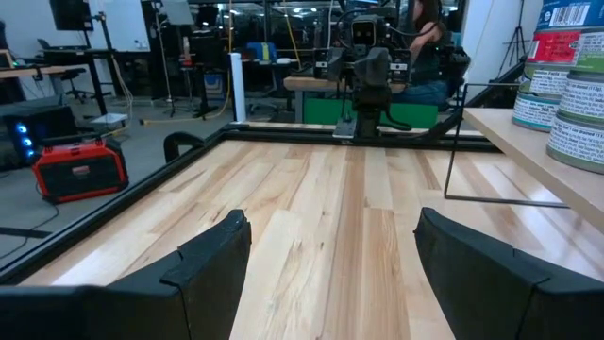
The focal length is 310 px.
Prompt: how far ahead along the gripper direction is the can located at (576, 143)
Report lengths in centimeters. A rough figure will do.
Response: 13 centimeters

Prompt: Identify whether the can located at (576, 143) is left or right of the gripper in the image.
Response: right

